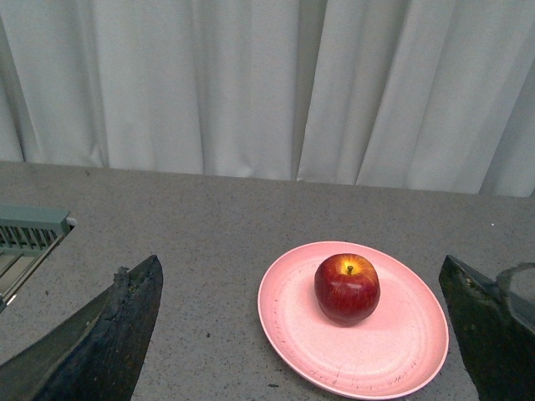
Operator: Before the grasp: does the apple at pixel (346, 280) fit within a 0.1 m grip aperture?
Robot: Yes
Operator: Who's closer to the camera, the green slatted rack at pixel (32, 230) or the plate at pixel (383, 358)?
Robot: plate
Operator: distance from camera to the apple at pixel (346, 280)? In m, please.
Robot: 0.378
